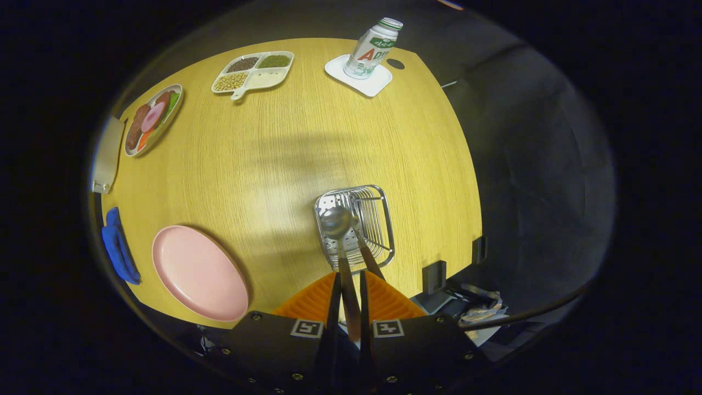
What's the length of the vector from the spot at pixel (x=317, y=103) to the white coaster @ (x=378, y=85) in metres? 0.150 meters.
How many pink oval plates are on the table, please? One pink plate
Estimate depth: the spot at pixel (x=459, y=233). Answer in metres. 0.369 meters.
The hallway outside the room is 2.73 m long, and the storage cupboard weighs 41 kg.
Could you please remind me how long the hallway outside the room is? 2.73 m
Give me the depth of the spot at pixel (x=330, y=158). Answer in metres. 0.278 meters.
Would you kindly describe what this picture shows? A gripper with orange parts holds a utensil over a metal wire basket on a wooden table, with a pink oval plate, a blue cloth, dishes of food and a bottle on a white coaster around it.
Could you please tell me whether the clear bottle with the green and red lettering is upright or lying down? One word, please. Upright
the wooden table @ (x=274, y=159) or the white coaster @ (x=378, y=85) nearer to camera The wooden table.
